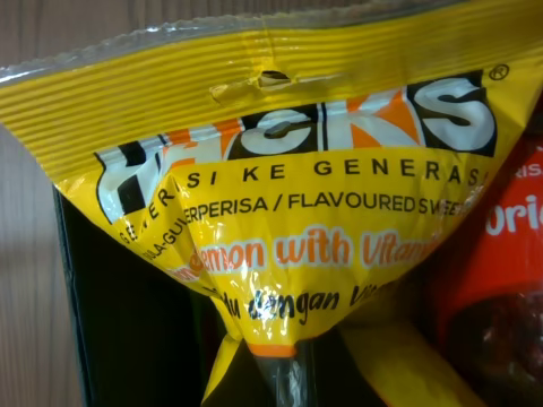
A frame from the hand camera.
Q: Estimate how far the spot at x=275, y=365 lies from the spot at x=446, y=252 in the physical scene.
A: Around 4.8 centimetres, point to point.
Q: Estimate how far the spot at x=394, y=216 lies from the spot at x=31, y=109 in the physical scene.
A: Around 7.5 centimetres, point to point.
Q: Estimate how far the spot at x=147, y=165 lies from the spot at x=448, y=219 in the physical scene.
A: Around 6.4 centimetres, point to point.
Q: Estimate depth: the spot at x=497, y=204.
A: 7.5 centimetres.
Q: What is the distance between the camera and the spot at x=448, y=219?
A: I'd say 6.9 centimetres.
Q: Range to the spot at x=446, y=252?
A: 8.4 centimetres or so.
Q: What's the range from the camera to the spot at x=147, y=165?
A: Roughly 8.3 centimetres from the viewpoint.
